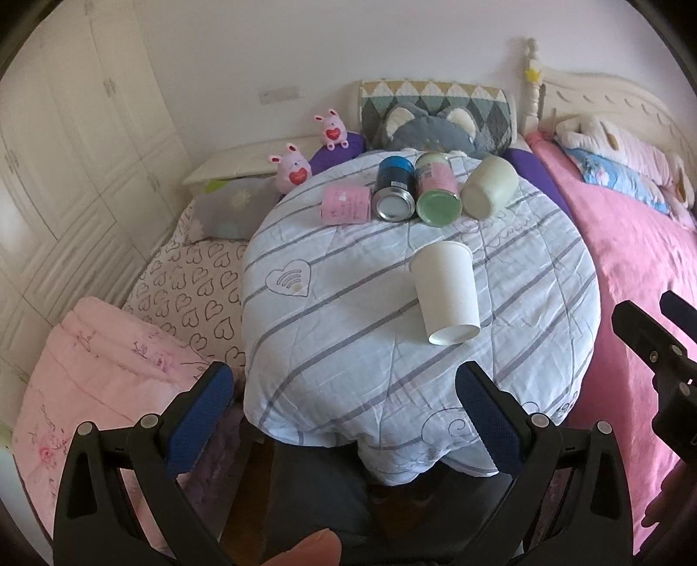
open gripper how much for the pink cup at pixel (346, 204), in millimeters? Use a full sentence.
Measured across, the pink cup at pixel (346, 204) comes to 68 millimeters.
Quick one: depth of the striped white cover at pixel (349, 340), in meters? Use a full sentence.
The depth of the striped white cover at pixel (349, 340) is 0.277 meters.
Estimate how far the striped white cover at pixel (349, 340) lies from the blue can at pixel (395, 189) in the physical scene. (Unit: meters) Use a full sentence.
The actual distance between the blue can at pixel (395, 189) and the striped white cover at pixel (349, 340) is close to 0.214 meters.
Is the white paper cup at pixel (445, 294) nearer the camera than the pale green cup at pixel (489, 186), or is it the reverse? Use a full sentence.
Looking at the white paper cup at pixel (445, 294) and the pale green cup at pixel (489, 186), the camera sits closer to the white paper cup.
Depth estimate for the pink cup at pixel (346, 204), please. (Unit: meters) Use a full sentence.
The pink cup at pixel (346, 204) appears at a camera distance of 0.361 meters.
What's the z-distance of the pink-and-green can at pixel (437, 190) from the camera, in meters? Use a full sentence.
Relative to the camera, the pink-and-green can at pixel (437, 190) sits at a depth of 0.329 meters.
